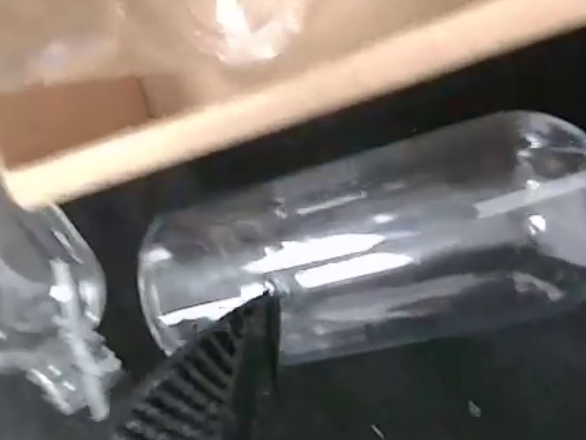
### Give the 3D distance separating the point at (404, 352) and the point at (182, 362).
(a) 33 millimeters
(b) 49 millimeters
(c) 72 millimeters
c

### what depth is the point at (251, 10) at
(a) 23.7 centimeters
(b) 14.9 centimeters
b

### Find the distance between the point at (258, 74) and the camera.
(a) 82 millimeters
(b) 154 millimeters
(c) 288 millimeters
b

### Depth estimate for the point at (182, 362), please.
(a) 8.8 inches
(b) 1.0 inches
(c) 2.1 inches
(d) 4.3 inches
d

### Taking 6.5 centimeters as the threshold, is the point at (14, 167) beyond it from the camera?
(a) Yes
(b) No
a

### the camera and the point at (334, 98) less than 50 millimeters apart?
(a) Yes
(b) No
b

